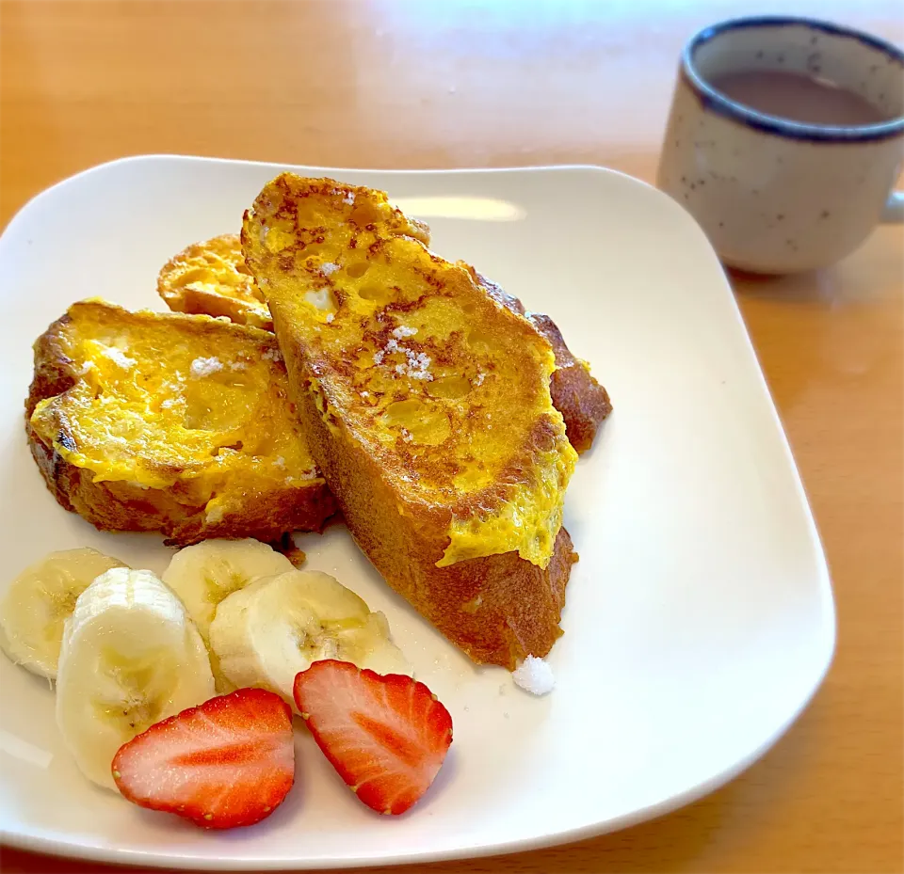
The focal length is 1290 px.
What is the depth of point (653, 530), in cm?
30.3
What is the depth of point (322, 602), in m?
0.273
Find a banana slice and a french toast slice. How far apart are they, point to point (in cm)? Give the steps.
Banana slice: pixel (126, 667), depth ≈ 25.1 cm
French toast slice: pixel (419, 415), depth ≈ 28.5 cm
Gap across the image ≈ 7.5 cm
Depth gap = 28.5 - 25.1 = 3.4 cm
Distance = √(gap across the image² + depth gap²) = √(7.5² + 3.4²) = 8.2 cm
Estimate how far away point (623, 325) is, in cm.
35.3
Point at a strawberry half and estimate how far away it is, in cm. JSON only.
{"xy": [214, 760], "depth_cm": 24.2}
